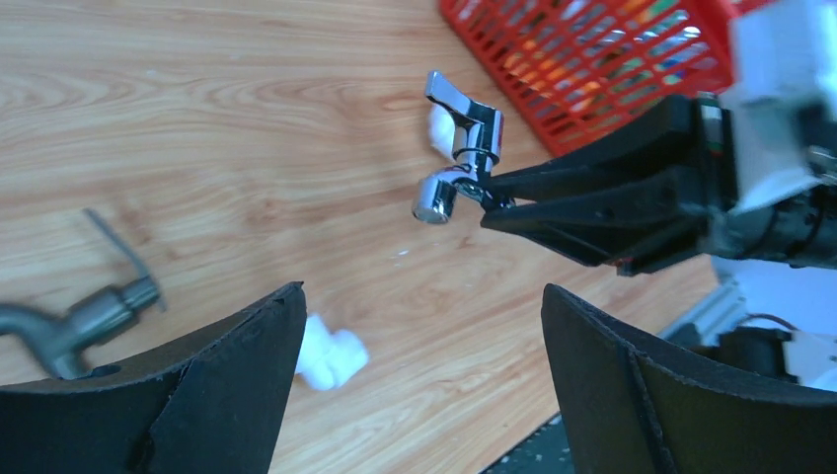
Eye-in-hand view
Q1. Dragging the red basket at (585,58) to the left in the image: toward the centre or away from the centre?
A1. toward the centre

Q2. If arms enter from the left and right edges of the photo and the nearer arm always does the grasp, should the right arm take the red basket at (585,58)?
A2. yes

